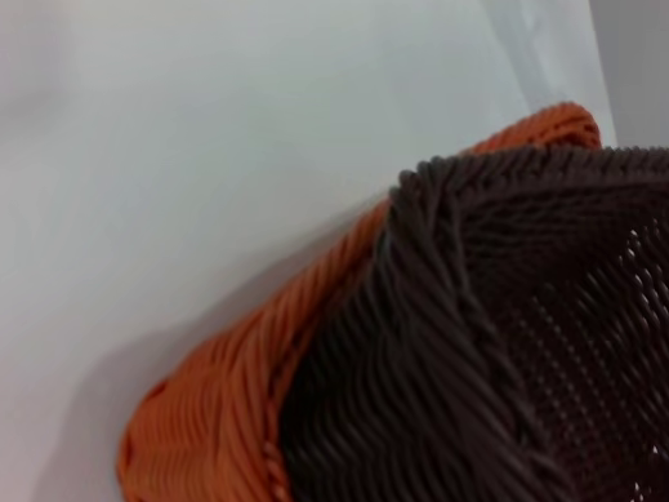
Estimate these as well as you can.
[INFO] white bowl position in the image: not in this picture
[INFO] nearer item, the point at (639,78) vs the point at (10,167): the point at (10,167)
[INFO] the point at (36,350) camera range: 9.6 inches
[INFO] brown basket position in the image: (523,355)
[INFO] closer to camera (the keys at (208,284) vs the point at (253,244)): no keys visible
